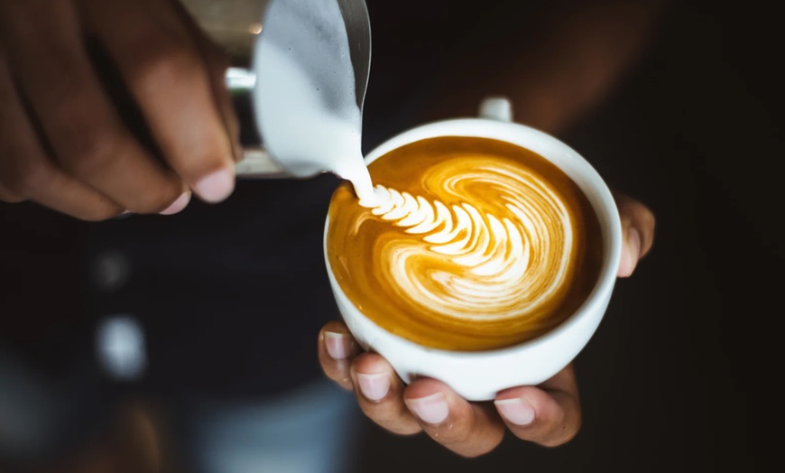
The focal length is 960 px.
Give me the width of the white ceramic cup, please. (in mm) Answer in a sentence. A grasp on the white ceramic cup requires a jaw opening of about 102 mm.
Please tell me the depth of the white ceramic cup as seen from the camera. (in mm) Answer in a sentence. By my estimate, the white ceramic cup is 319 mm from the camera.
